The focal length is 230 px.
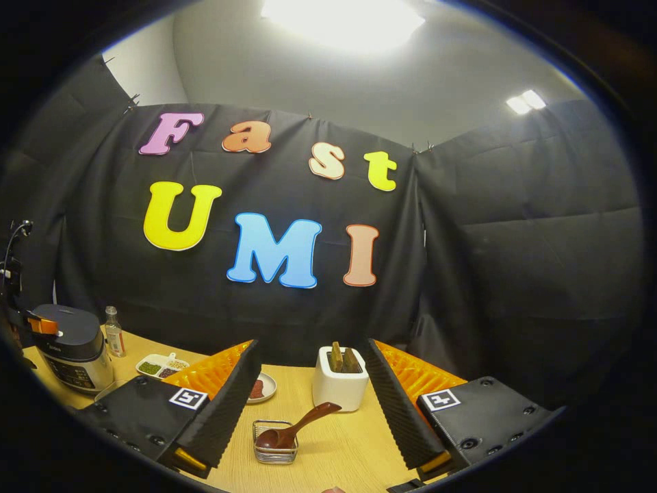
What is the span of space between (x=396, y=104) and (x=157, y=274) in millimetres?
2309

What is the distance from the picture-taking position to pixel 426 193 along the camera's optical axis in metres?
1.107

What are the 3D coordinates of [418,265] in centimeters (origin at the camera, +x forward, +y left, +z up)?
(100.2, -43.8, -10.1)

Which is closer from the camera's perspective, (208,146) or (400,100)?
(208,146)

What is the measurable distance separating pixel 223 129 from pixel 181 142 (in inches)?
8.57

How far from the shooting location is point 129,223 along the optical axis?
627mm

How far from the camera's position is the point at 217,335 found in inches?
28.41

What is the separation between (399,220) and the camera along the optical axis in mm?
1067

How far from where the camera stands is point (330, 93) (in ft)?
4.664

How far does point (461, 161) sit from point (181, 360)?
1583 mm

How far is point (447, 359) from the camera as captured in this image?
72.3 cm

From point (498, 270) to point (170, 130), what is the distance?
1600 mm

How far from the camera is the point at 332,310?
34.27 inches

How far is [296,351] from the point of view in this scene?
79.1 centimetres

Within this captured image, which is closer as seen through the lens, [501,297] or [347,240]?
[501,297]

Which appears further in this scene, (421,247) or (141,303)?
(421,247)

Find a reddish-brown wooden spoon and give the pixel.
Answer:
[295, 428]

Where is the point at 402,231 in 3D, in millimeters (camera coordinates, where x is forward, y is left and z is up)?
(1042, -368, 87)
